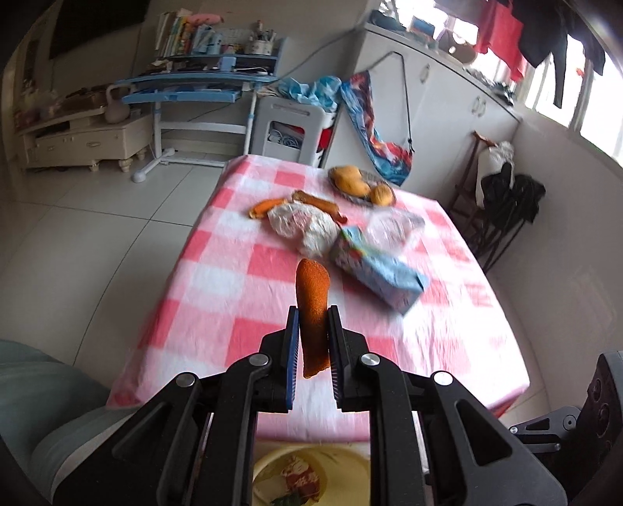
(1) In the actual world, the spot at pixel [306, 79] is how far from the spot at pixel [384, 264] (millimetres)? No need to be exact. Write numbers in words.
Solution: One thousand three hundred thirty-two millimetres.
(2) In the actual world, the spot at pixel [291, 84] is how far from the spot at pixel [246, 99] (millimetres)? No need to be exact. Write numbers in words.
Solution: Three hundred fourteen millimetres.
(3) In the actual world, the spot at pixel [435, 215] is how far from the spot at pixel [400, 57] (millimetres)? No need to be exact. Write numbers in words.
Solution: Nine hundred eighty-four millimetres.
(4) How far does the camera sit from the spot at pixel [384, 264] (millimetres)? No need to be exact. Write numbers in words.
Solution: Two hundred sixty-nine millimetres.
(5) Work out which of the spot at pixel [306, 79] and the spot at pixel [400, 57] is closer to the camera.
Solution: The spot at pixel [400, 57].
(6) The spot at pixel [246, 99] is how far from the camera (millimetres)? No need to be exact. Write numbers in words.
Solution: One thousand one hundred thirty-seven millimetres.
